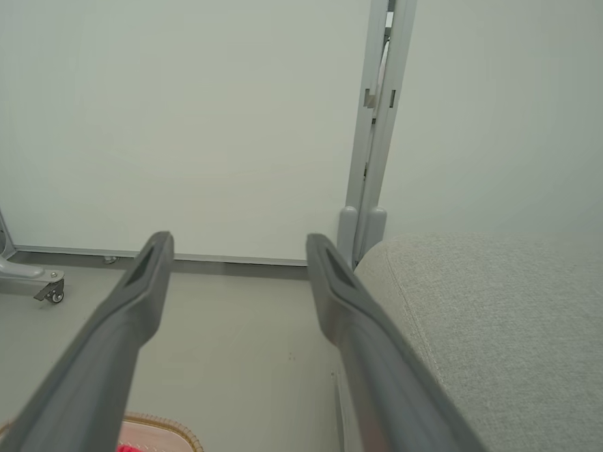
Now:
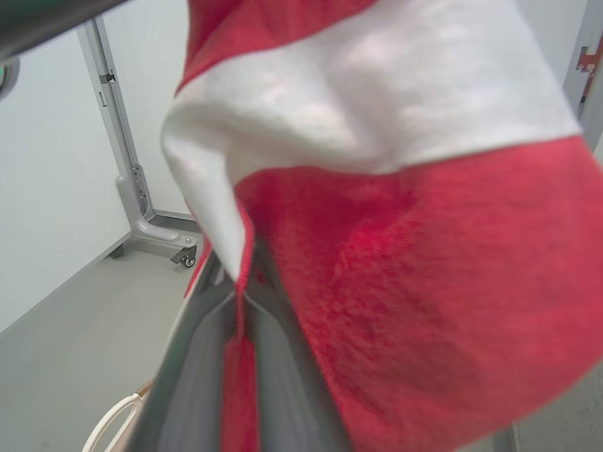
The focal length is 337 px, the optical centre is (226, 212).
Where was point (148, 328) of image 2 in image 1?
[8, 376]
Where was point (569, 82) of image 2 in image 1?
[361, 116]
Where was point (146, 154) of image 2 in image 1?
[1, 186]
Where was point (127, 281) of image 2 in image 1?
out of view
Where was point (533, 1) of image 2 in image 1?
[327, 53]
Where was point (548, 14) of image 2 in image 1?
[339, 64]
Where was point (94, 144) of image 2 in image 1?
out of view
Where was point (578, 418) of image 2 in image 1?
hidden
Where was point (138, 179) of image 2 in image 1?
out of view
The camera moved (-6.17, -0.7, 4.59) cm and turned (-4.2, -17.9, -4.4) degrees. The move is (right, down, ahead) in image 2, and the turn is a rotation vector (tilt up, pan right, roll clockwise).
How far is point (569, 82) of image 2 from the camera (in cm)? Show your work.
Same point in image 1: (361, 116)
Lens distortion: too large to triangulate
Estimated depth ≈ 52.3 cm
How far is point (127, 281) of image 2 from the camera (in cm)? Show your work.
Same point in image 1: out of view, so can't triangulate
Estimated depth ≈ 92.9 cm
